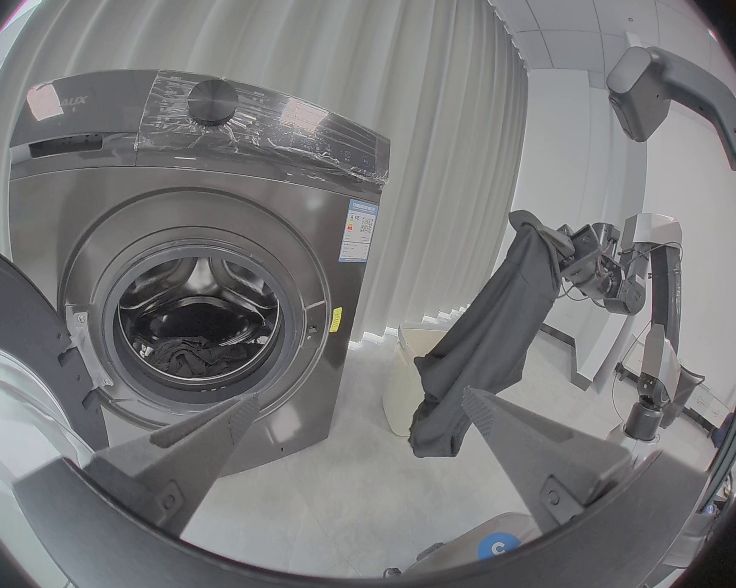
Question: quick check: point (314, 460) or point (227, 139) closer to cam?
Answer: Point (227, 139).

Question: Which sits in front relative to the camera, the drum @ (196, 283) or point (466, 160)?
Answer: The drum @ (196, 283).

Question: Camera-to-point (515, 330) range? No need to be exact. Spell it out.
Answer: Twenty-seven centimetres.

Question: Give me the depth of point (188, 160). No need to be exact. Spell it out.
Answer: Seventeen centimetres.

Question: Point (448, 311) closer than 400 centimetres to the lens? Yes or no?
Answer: Yes.

